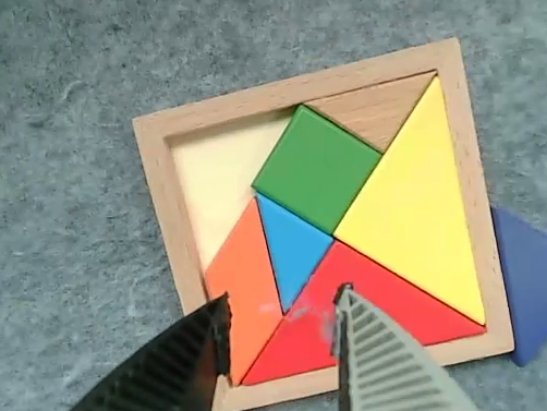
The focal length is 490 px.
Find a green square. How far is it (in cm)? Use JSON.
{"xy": [317, 167], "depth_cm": 17.9}
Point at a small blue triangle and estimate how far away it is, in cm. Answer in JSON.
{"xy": [289, 248], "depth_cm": 18.3}
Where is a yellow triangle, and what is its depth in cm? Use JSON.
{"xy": [414, 210], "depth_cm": 18.0}
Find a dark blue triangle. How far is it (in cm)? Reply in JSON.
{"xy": [535, 276], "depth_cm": 18.4}
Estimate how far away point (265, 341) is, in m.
0.190
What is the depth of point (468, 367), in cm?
19.6
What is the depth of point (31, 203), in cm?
19.4
